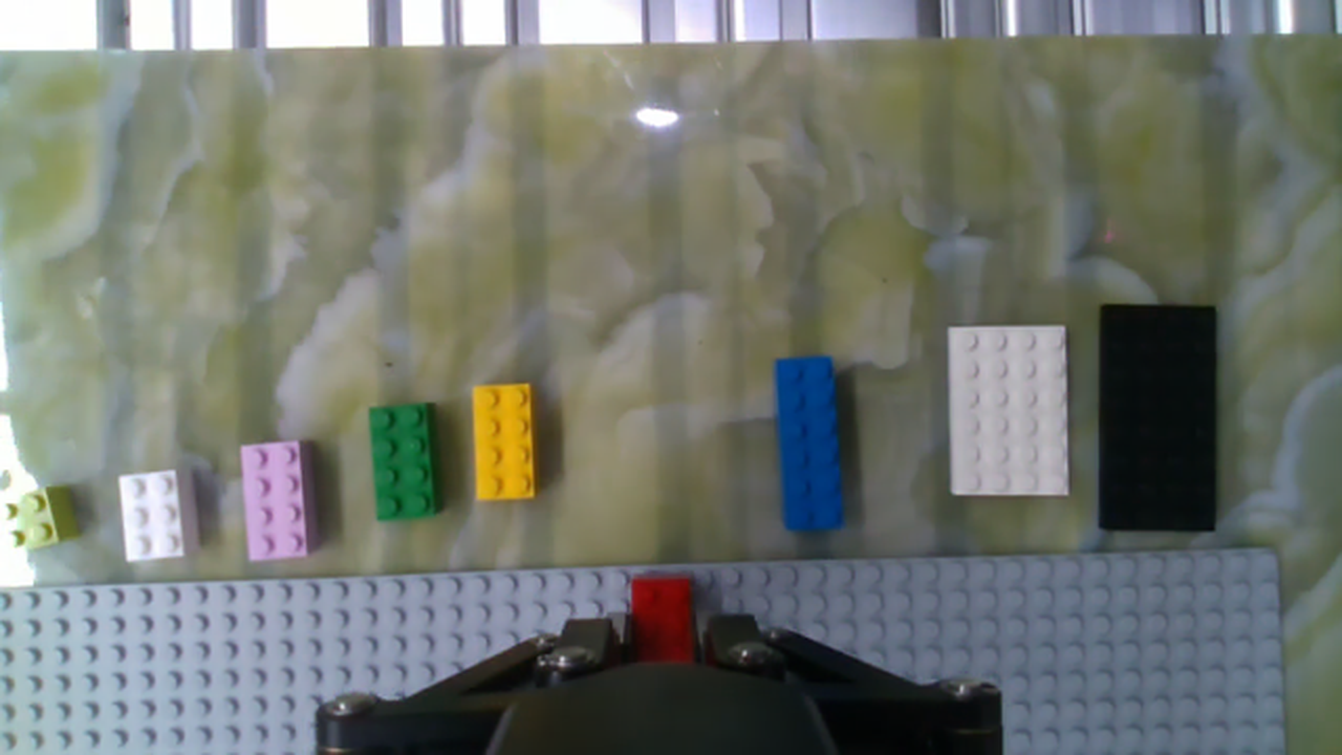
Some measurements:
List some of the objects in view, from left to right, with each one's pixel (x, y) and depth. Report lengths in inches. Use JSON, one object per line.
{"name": "green lego brick", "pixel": [42, 516], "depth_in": 10.4}
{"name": "white lego brick", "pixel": [158, 508], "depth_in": 10.4}
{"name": "pink lego brick", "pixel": [277, 477], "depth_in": 10.3}
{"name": "green lego brick", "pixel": [403, 445], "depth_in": 10.4}
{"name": "yellow lego brick", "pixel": [502, 414], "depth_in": 10.4}
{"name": "blue lego brick", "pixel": [808, 435], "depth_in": 10.4}
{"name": "white lego brick", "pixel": [1007, 384], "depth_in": 10.5}
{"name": "black lego brick", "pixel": [1158, 363], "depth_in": 10.6}
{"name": "gray lego baseplate", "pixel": [1169, 651], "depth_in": 10.6}

